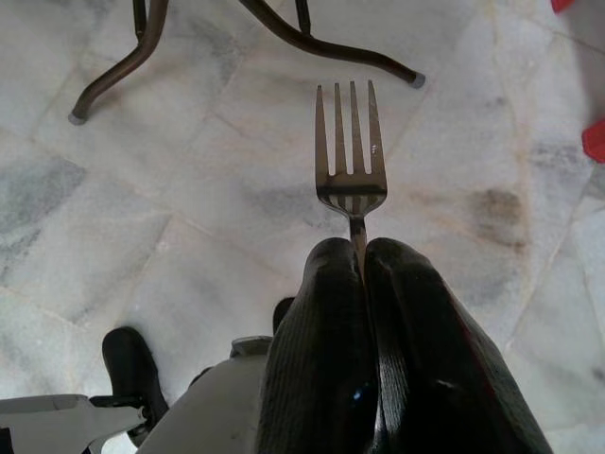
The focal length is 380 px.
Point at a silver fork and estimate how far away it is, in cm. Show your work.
Location: (357, 193)
Edges: (316, 183), (385, 175)
Size in the image = sqrt((385 - 316)**2 + (183 - 175)**2) = 69 px
Actual size ~ 2.3 cm
Distance from the camera = focal length * actual size / size in the image = 380 * 2.3 / 69 = 12.7 cm
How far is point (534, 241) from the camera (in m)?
0.660
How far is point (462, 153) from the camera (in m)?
0.681
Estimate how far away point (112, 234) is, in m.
0.675
